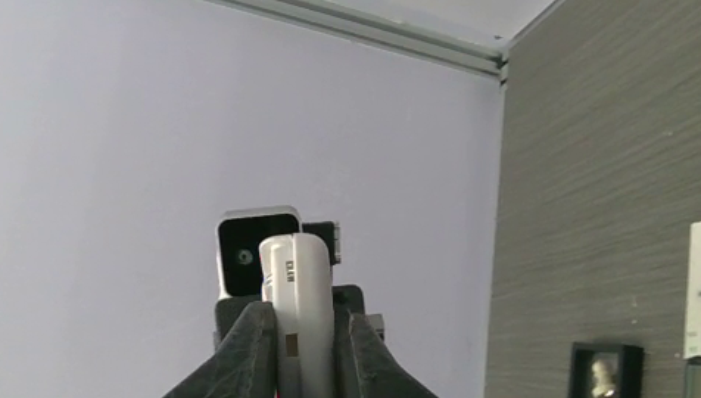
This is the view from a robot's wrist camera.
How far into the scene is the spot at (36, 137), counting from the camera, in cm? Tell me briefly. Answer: Close to 75.1 cm.
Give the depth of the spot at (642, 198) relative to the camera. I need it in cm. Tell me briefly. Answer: 56.7 cm or so.
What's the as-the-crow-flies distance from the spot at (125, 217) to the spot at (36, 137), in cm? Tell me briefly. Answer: 14.1 cm or so.
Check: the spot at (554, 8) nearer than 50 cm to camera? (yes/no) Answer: No
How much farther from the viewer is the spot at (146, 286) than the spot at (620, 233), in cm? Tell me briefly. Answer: About 16.1 cm.
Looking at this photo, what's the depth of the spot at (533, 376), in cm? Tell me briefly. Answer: 66.1 cm.
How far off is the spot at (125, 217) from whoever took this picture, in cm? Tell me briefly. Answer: Depth: 75.8 cm.
